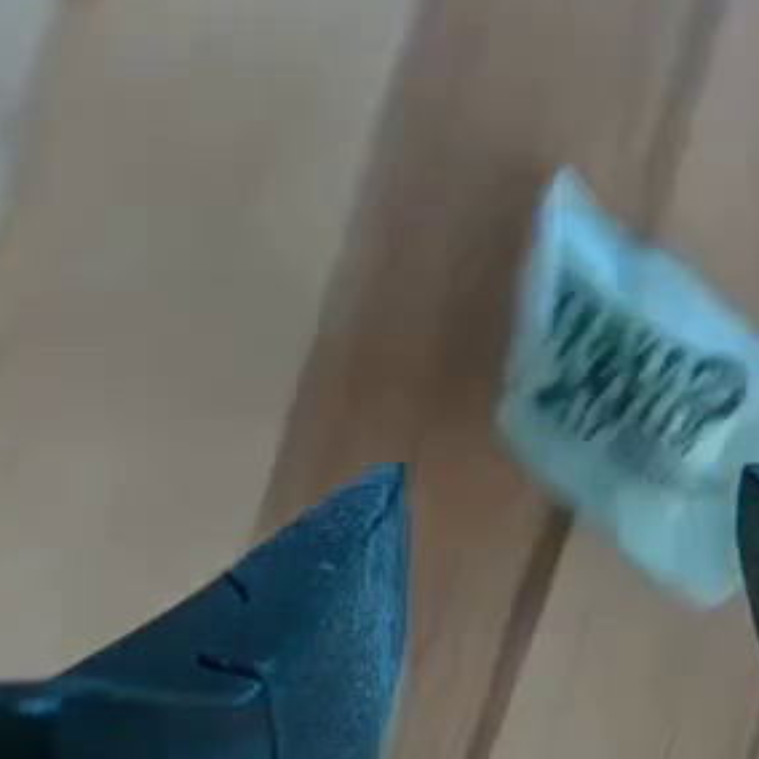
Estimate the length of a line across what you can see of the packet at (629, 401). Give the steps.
True size ≈ 3.5 cm
Endpoints: (554, 488), (721, 296)
Apparent size = sqrt((721 - 554)^2 + (488 - 296)^2) = 254 px
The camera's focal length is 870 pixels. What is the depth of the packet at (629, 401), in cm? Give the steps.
Depth = focal length * true size / apparent size = 870 * 3.5 / 254 = 12.0 cm
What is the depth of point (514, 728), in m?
0.129
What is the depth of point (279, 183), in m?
0.125
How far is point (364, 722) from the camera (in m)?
0.084
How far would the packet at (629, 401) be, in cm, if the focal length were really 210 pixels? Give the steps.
Depth = focal length * true size / apparent size = 210 * 3.5 / 254 = 2.9 cm
